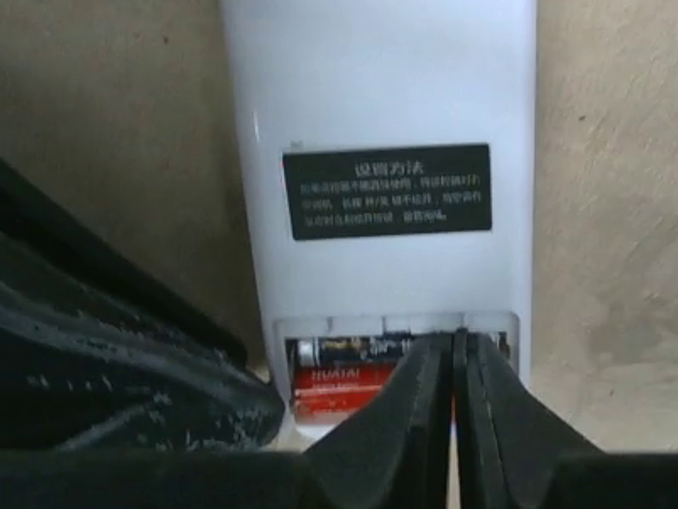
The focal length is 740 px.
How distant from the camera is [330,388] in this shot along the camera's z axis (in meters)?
0.153

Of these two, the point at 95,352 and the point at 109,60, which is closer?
the point at 95,352

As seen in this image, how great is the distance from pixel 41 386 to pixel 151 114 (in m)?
0.064

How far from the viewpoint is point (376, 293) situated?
142 mm

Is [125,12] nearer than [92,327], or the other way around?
[92,327]

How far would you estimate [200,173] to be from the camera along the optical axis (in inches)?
6.11

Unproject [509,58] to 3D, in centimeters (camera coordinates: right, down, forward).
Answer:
(2.9, -3.3, 12.1)

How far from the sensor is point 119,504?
35 mm

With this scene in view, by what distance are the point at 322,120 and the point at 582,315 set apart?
0.073m

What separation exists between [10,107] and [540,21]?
4.14 inches

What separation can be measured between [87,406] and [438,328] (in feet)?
0.207

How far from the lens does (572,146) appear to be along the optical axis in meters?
0.142

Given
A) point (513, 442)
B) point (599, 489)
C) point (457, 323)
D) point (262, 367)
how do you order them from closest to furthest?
1. point (599, 489)
2. point (513, 442)
3. point (457, 323)
4. point (262, 367)

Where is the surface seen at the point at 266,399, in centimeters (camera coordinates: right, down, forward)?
(-1.3, 2.7, 14.4)

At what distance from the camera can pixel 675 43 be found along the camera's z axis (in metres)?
0.132

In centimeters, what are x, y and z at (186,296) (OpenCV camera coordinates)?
(-3.2, 0.9, 16.6)

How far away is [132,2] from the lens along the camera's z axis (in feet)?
0.472

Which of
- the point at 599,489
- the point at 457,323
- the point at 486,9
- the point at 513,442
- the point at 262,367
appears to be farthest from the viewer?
the point at 262,367

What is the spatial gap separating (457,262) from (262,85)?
4.7cm

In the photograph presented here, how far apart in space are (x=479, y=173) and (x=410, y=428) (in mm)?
53

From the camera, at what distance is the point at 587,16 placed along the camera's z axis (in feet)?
0.435

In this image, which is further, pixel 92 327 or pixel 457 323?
pixel 457 323

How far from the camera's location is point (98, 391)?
0.115 m
